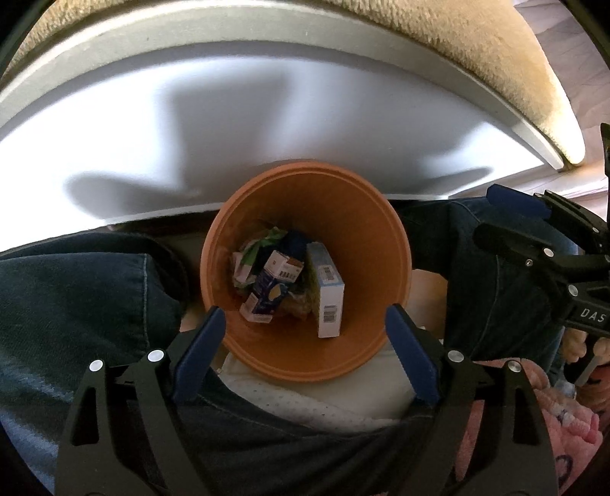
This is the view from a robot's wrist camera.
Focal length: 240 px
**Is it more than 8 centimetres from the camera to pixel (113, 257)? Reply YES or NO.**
YES.

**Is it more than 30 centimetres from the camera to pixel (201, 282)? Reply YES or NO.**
NO.

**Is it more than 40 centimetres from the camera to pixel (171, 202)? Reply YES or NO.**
NO.

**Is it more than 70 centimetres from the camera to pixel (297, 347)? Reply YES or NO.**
NO.

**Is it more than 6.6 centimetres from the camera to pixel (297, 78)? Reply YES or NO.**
YES.

